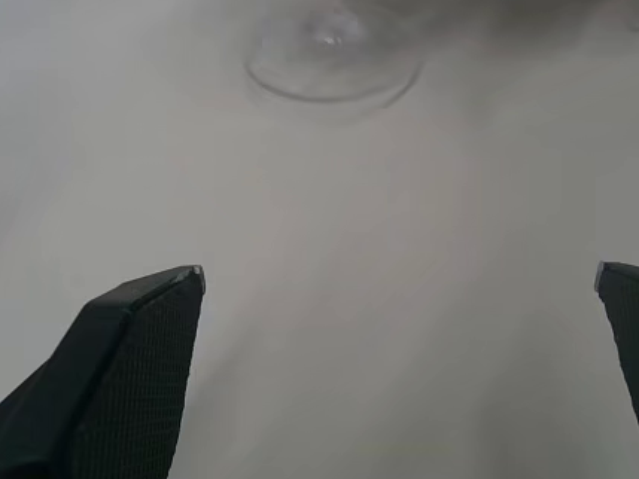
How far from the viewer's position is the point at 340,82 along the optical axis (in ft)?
0.740

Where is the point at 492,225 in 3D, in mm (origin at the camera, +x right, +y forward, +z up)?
(54, 181, 4)

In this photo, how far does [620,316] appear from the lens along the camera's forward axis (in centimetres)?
9.4

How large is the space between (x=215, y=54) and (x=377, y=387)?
15.5 centimetres

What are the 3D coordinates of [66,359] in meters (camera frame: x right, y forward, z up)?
(-0.029, 0.070, -0.014)

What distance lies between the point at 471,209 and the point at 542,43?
0.286ft

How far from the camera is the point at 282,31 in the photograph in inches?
9.62

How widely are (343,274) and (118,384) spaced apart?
110 mm

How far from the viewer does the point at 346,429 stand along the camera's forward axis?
0.481 ft

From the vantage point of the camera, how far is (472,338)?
0.157m

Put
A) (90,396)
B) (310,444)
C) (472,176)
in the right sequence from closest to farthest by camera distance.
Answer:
(90,396) → (310,444) → (472,176)

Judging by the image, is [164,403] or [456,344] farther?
[456,344]

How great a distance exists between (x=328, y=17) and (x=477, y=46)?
2.51 inches

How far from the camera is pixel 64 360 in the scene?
2.75 inches

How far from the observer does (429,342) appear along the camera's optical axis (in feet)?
0.521

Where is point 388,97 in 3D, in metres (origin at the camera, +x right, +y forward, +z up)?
(0.026, 0.219, 0.053)

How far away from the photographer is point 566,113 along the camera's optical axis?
0.204m

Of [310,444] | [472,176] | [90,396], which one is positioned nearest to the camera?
[90,396]

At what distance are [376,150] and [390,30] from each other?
65mm

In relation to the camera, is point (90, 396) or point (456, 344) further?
point (456, 344)

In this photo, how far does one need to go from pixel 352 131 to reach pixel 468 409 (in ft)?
0.355

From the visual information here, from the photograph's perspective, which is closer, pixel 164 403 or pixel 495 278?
pixel 164 403

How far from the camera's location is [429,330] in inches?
6.35
